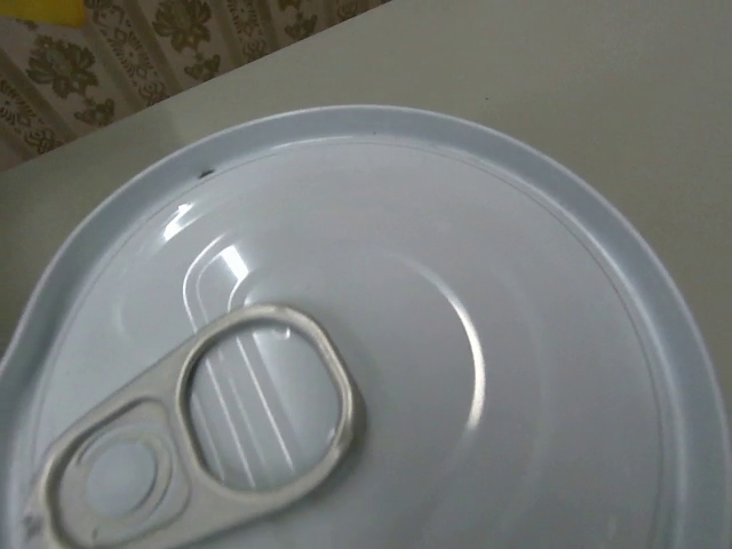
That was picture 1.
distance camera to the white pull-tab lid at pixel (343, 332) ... 11.6 cm
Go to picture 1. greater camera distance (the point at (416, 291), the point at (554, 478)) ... The point at (416, 291)
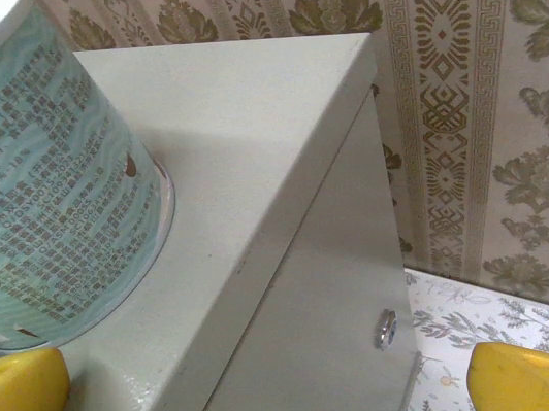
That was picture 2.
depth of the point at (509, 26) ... 23.2 cm
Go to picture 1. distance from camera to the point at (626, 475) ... 7.3 cm
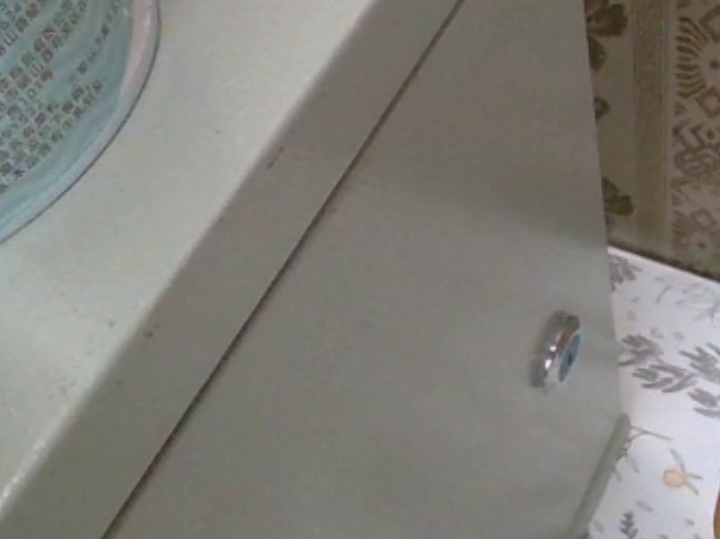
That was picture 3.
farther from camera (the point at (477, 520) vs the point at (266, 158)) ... The point at (477, 520)
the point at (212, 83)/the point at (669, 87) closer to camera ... The point at (212, 83)
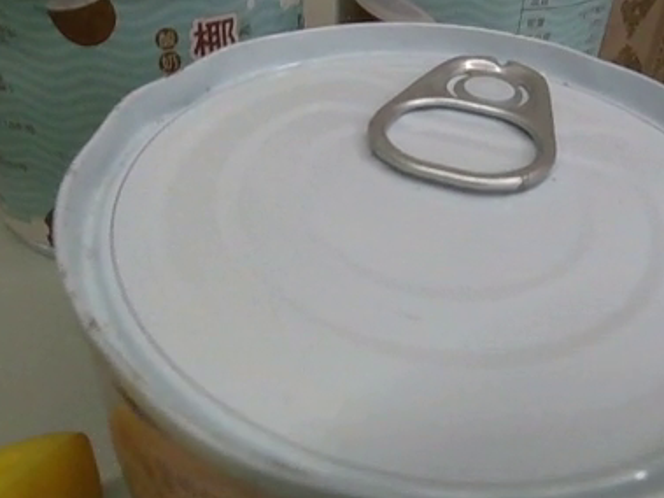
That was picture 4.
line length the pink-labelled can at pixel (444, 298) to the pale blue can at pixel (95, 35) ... 8.0 cm
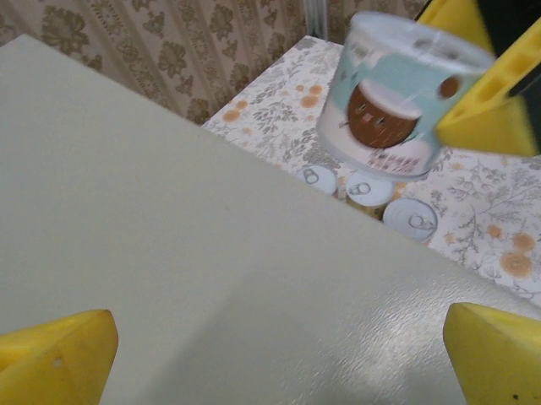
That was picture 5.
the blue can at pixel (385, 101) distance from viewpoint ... 15.4 cm
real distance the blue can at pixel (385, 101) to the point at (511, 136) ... 5.5 cm
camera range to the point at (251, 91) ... 79.9 cm
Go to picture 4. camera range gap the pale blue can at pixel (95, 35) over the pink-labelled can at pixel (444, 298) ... 4.9 cm
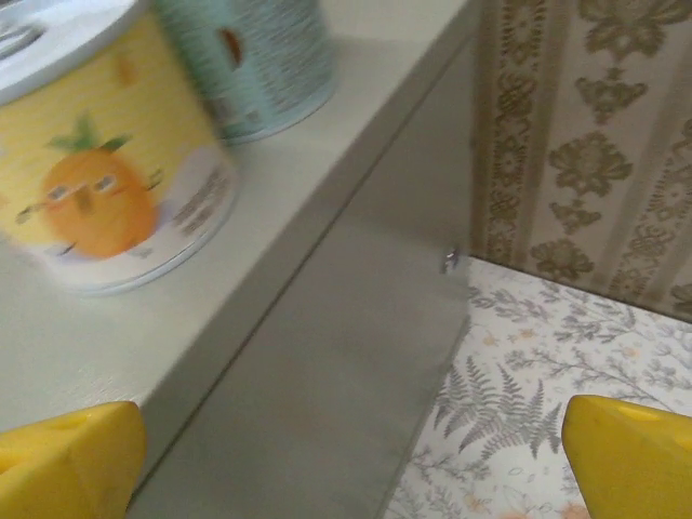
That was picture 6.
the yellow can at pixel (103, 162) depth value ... 10.6 cm
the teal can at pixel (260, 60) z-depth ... 14.7 cm
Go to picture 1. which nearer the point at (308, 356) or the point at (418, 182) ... The point at (308, 356)
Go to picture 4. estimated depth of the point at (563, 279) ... 6.5 cm
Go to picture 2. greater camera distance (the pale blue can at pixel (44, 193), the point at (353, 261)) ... The point at (353, 261)
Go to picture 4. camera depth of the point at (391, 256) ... 6.6 cm
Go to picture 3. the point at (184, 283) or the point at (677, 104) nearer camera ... The point at (184, 283)
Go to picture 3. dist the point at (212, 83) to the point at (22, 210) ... 3.3 cm
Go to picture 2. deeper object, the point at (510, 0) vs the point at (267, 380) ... The point at (510, 0)
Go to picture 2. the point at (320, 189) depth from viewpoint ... 13.6 cm
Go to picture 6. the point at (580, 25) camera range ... 30.3 cm
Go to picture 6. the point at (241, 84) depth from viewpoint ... 15.1 cm
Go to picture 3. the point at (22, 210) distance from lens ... 11.4 cm
